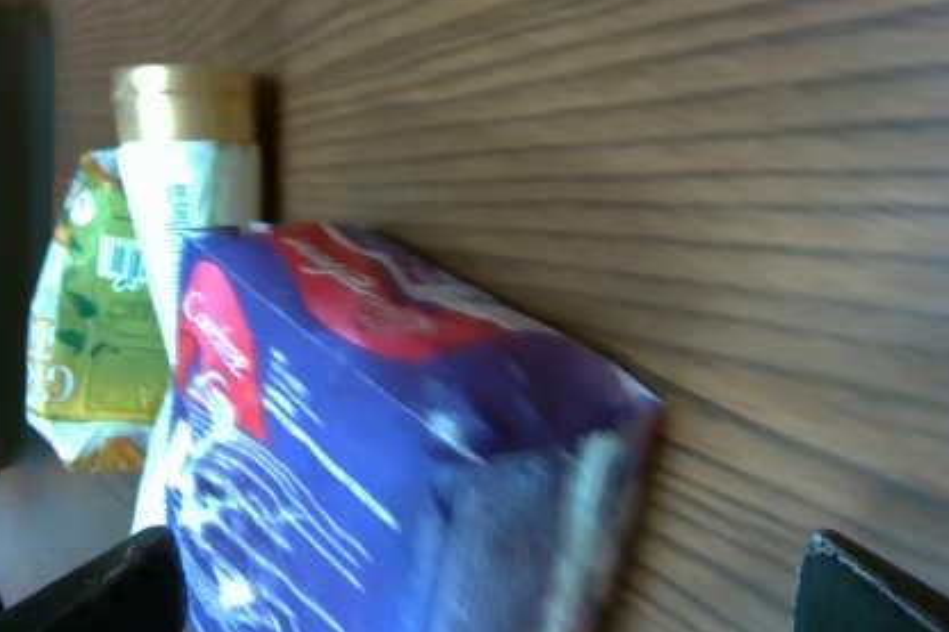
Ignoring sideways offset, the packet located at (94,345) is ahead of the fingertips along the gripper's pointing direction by 19.9 cm.
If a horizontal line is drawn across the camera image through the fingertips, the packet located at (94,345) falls above it.
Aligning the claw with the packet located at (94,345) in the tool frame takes 16.5 cm left and 7.5 cm down.
